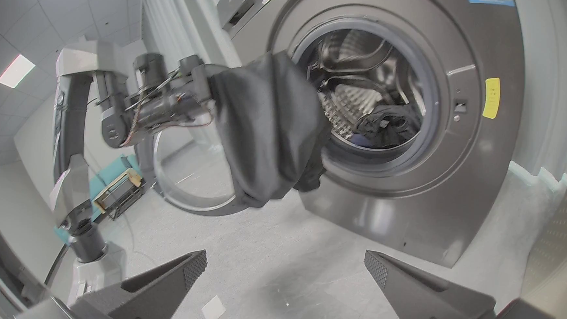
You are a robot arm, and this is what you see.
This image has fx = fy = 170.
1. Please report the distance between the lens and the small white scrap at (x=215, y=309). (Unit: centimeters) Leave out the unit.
50.4
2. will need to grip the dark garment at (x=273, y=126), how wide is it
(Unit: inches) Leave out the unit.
5.7
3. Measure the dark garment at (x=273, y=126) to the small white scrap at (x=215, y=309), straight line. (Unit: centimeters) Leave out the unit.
71.1
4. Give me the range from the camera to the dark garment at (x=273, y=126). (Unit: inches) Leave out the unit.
8.4
